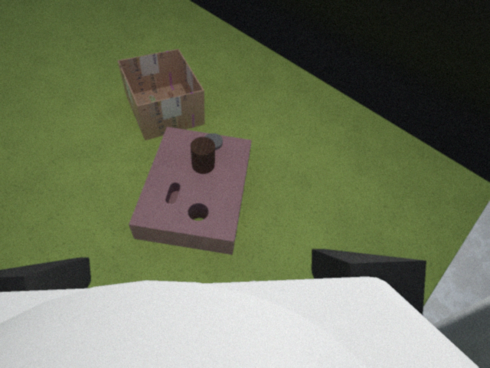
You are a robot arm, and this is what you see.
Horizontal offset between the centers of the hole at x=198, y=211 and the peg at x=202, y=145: 0.085 m
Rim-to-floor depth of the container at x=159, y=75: 0.077 m
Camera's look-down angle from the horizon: 53°
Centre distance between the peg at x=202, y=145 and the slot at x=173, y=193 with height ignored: 0.068 m
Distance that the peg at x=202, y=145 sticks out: 0.044 m
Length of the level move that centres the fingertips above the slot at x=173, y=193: 0.235 m
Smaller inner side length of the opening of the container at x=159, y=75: 0.110 m
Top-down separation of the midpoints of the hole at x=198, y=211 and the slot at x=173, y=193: 0.049 m
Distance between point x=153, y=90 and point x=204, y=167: 0.271 m
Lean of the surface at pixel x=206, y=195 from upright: 90°
